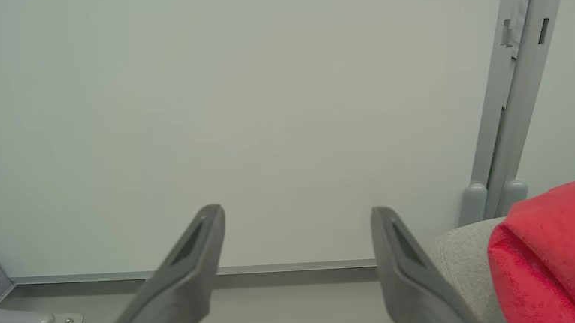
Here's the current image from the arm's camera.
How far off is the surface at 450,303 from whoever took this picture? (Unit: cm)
around 7.2 centimetres
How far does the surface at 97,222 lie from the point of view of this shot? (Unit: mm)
around 706 millimetres
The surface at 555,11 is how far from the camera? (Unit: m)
around 0.533 metres
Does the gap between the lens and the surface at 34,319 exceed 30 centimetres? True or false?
true
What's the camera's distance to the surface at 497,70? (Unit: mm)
around 573 millimetres
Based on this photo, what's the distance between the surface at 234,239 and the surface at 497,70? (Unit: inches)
around 21.2 inches
